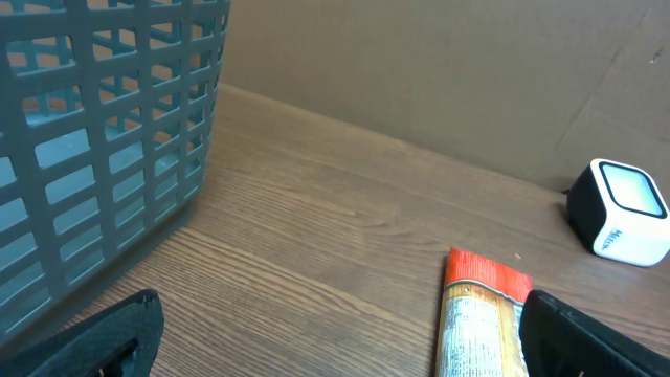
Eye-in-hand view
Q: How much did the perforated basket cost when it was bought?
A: I can't tell the basket's price from the photo.
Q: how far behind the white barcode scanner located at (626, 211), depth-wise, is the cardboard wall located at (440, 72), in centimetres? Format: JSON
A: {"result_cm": 14.0}
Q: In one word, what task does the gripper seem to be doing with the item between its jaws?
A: Grasping
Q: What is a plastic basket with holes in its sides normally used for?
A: Holding and carrying things
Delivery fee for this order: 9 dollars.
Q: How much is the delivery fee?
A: The delivery fee is 9 dollars.
